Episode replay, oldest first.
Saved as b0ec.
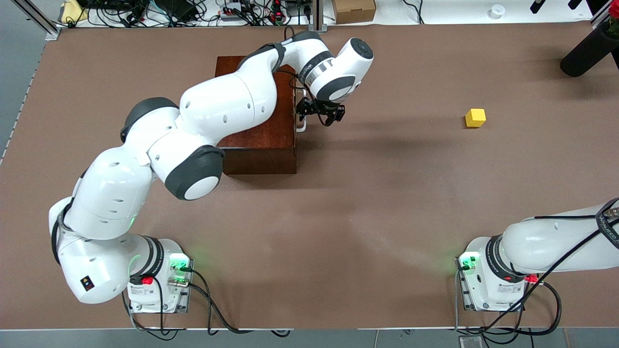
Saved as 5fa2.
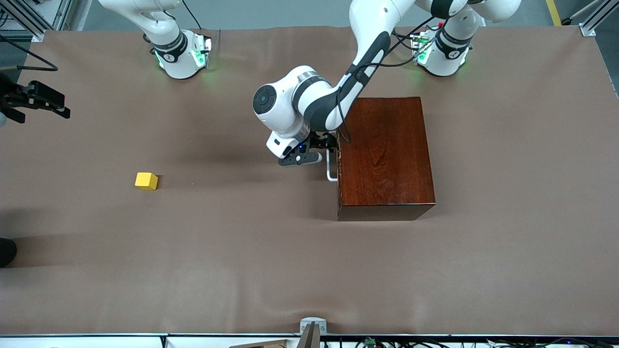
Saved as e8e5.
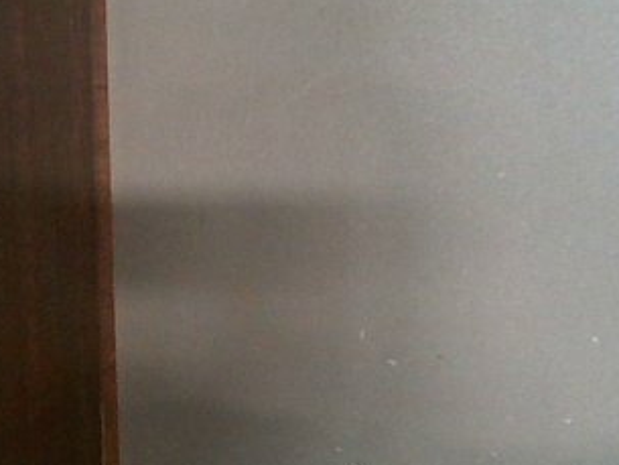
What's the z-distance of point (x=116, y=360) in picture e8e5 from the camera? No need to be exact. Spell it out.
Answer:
Two hundred sixty millimetres
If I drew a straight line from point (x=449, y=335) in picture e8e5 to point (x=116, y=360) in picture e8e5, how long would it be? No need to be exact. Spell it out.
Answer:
One hundred nine millimetres
